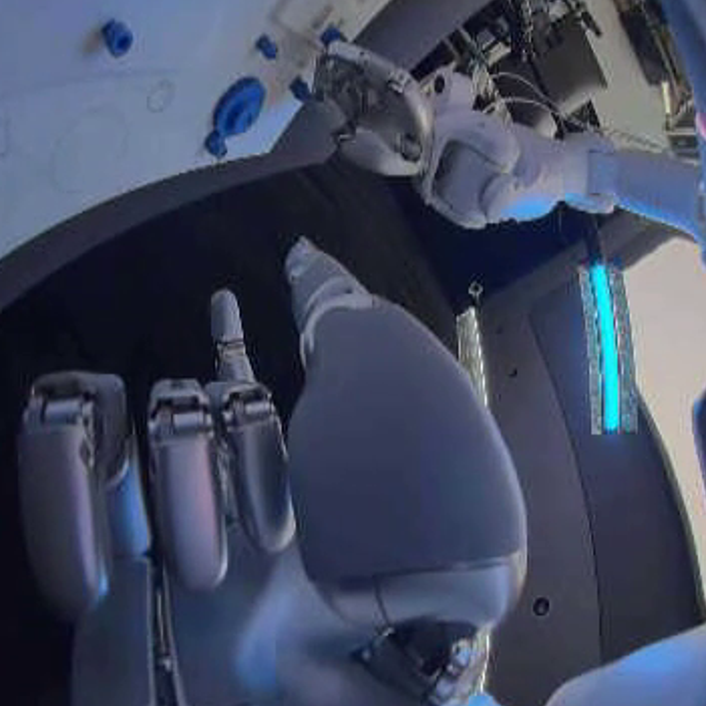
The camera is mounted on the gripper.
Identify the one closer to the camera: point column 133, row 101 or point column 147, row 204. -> point column 133, row 101
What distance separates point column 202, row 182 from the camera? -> 30.1 cm
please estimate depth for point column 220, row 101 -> 19.1 cm
